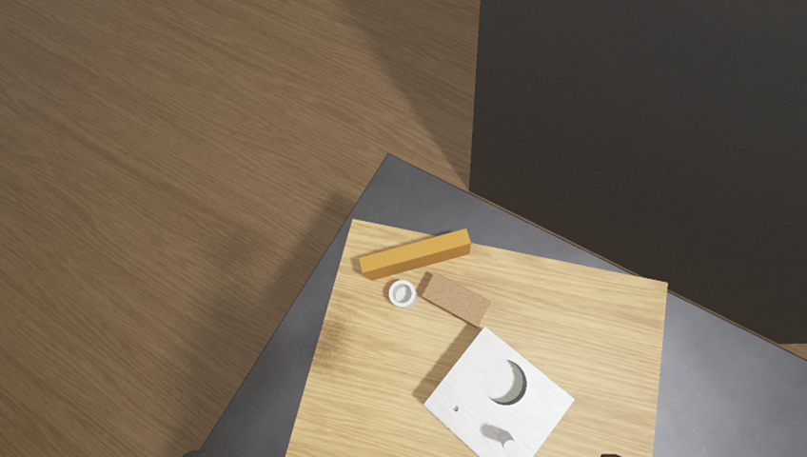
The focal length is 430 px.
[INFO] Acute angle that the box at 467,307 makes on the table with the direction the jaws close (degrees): 29
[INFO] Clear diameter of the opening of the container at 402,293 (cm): 2.4
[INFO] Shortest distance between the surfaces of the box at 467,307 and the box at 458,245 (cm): 1.6
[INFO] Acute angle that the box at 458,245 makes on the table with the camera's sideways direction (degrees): 14
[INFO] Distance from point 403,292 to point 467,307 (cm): 8.8
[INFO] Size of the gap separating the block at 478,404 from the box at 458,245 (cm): 9.3
